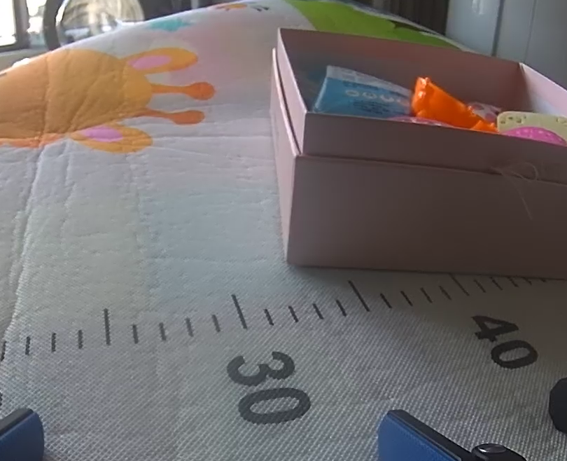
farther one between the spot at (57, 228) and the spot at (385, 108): the spot at (385, 108)
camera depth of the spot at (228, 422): 15.0 centimeters
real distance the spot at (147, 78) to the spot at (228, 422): 33.1 centimeters
